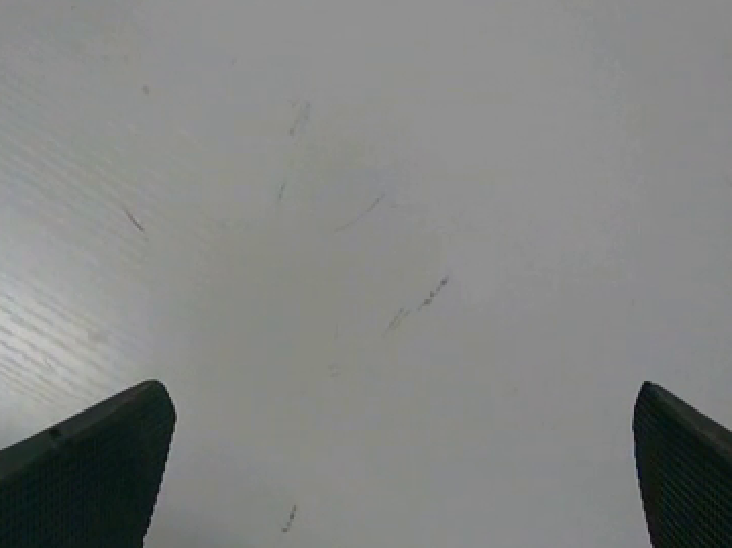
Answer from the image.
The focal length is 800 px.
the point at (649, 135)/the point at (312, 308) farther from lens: The point at (649, 135).
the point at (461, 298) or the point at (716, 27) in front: The point at (461, 298).
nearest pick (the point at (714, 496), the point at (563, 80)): The point at (714, 496).
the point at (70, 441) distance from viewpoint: 111 mm.
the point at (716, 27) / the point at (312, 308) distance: 349 mm.
